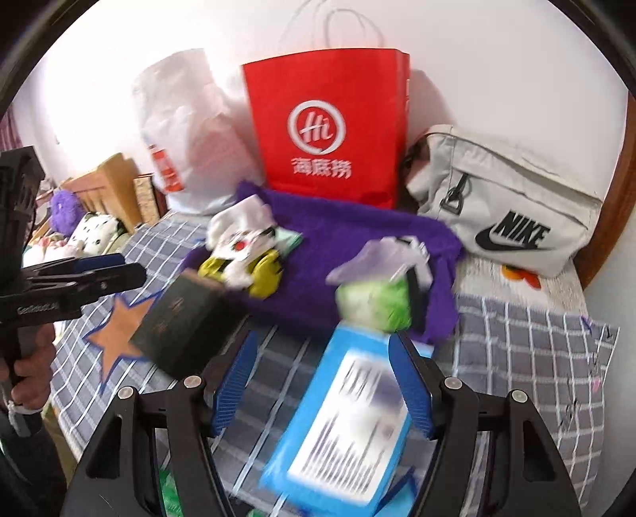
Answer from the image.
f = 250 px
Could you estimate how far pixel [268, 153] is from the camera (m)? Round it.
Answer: That's 0.37 metres.
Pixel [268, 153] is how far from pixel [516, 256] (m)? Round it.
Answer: I'd say 0.43 metres.
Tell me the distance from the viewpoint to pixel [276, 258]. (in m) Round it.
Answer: About 0.31 metres.
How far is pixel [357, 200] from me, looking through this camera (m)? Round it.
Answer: It's 0.37 metres away.
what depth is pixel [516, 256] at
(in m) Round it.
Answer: 0.28 metres.
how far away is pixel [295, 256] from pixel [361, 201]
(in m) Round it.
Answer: 0.14 metres or so.
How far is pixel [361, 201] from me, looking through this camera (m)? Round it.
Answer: Close to 0.37 metres.
